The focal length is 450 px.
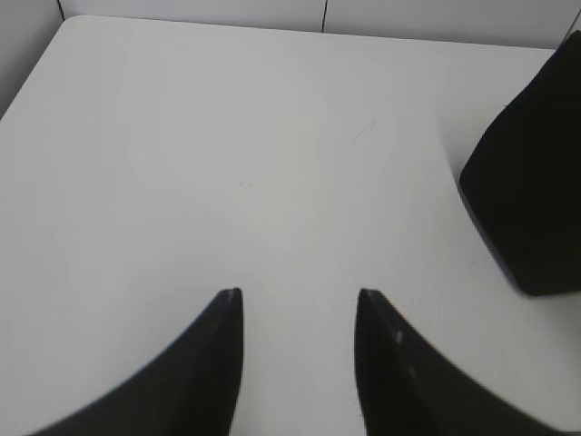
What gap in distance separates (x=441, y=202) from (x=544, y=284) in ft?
0.408

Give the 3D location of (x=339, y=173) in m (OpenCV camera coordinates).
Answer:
(0.053, -0.033, 0.487)

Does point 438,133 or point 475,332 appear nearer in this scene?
point 475,332

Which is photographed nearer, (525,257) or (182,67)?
(525,257)

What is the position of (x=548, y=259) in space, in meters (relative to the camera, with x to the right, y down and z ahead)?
(0.213, 0.046, 0.372)

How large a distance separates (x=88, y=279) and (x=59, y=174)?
0.441 ft

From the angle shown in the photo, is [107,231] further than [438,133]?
No

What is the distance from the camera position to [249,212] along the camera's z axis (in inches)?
17.37

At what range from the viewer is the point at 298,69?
613 millimetres

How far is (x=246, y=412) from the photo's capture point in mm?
319

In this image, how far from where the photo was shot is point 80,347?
0.341 metres

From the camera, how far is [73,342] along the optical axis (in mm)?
343

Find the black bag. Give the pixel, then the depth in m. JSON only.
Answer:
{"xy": [536, 182], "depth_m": 0.380}

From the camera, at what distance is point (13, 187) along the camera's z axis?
439 millimetres

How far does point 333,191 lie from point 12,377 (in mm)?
316

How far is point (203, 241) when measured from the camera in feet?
1.360

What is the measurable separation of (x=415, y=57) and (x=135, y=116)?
402 mm

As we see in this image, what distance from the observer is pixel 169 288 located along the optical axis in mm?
379
